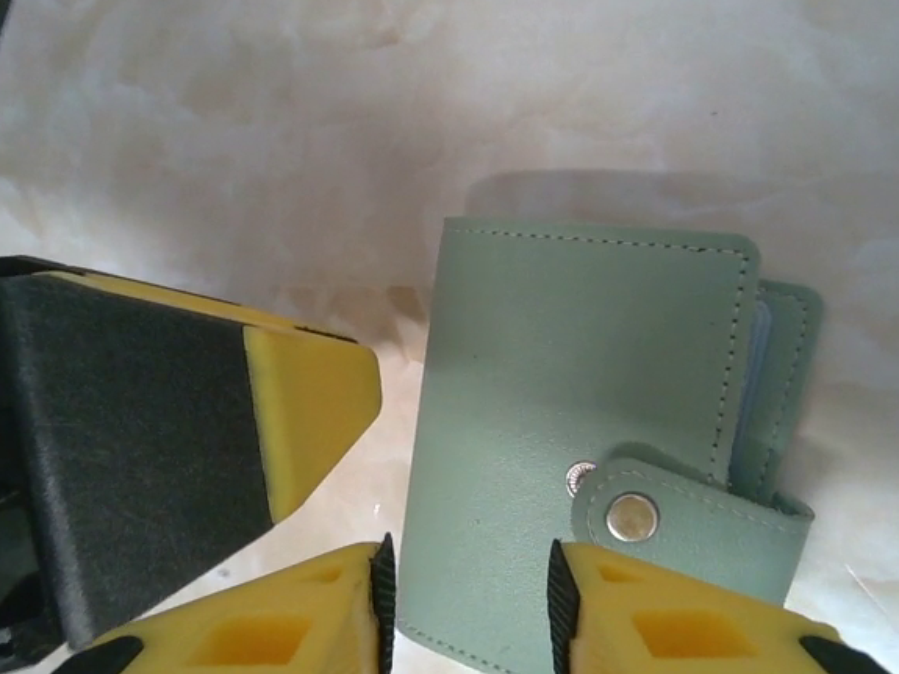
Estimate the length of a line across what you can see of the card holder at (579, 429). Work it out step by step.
Physical size ≈ 7.9 cm
Opposite edges: (413, 452), (774, 475)
Size in pixels = √((774 − 413)² + (475 − 452)²) = 362 px
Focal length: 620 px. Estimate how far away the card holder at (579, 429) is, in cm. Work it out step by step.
Depth = focal length × physical size ÷ size in pixels = 620 × 7.9 ÷ 362 = 13.5 cm
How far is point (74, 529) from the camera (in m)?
0.089
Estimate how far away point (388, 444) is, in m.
0.173
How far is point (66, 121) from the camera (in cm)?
23.6
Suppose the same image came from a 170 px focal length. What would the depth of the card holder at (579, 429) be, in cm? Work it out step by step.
Depth = focal length × physical size ÷ size in pixels = 170 × 7.9 ÷ 362 = 3.7 cm
